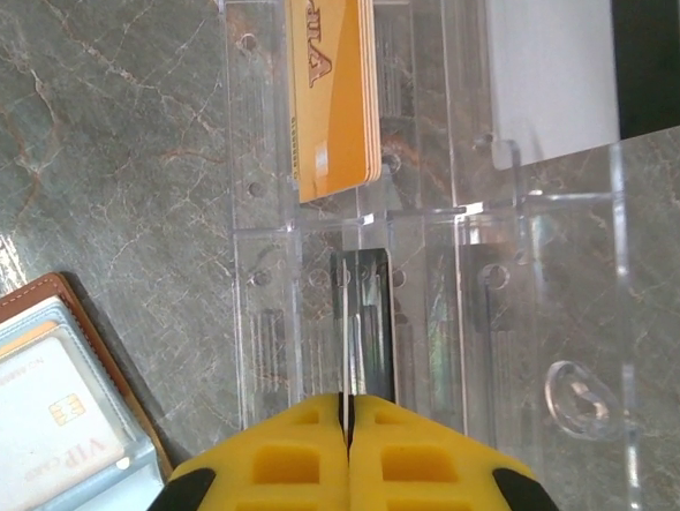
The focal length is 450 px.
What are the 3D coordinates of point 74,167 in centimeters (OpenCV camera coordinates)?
(-10.9, -3.6, 18.6)

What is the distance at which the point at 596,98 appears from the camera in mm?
95

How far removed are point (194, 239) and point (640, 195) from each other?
0.636ft

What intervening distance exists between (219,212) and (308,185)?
5.5 cm

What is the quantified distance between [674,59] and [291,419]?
0.097 m

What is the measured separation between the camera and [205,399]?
0.615 ft

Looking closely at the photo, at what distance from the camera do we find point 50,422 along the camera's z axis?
0.572 feet

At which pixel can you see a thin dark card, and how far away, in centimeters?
(368,309), 11.8 centimeters

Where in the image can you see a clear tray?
[255,322]

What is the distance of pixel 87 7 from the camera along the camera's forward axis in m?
0.186

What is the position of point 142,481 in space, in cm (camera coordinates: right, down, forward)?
(-7.7, 8.8, 17.8)

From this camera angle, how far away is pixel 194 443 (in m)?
0.187

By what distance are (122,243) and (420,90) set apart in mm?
140

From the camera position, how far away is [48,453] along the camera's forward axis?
17.5cm

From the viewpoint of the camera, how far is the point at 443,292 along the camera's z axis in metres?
0.190

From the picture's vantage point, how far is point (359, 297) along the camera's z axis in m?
0.119
